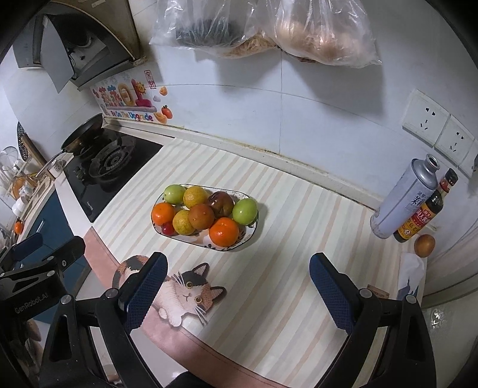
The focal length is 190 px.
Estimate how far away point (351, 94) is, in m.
0.258
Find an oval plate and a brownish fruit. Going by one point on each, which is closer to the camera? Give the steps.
Oval plate: pixel (200, 239), depth ≈ 41.9 cm
Brownish fruit: pixel (201, 214), depth ≈ 36.4 cm
Compare the depths: 36.4 < 41.9
Closer: brownish fruit
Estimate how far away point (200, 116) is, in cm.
53.9
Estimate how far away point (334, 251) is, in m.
0.376
